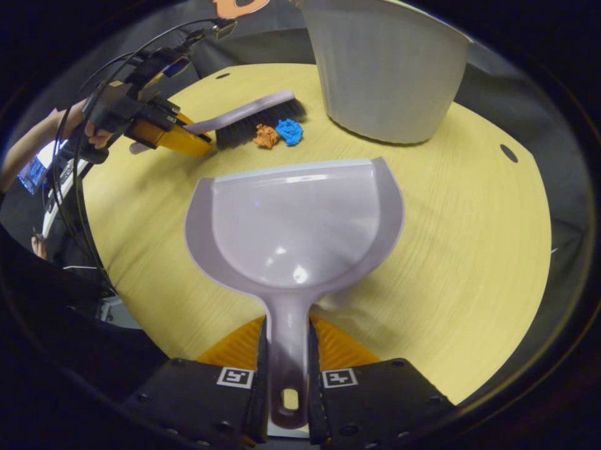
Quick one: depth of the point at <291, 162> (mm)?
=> I'd say 266 millimetres.
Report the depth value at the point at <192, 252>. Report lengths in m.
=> The point at <192, 252> sits about 0.167 metres away.
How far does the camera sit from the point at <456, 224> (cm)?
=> 20.2 centimetres.
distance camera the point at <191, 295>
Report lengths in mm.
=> About 205 millimetres from the camera.
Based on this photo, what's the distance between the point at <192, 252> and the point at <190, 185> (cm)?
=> It's about 16.6 centimetres.
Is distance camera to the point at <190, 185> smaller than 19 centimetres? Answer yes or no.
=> no
